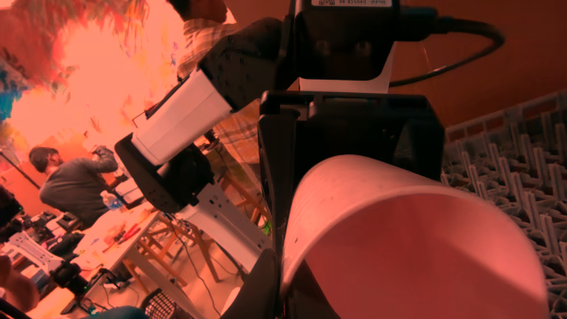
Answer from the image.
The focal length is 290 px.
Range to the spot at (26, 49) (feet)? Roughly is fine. Roughly 10 feet.
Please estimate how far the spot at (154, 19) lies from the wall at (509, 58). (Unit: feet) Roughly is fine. I'd say 10 feet.
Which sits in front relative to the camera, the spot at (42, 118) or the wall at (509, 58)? Closer: the wall at (509, 58)
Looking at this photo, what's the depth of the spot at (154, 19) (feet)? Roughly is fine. The depth is 9 feet.
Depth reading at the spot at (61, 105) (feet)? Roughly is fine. Estimated at 11 feet.
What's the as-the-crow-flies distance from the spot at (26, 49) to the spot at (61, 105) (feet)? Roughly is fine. My estimate is 2 feet.
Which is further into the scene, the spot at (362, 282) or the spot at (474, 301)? The spot at (362, 282) is more distant.
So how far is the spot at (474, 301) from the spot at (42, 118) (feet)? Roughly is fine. approx 14 feet
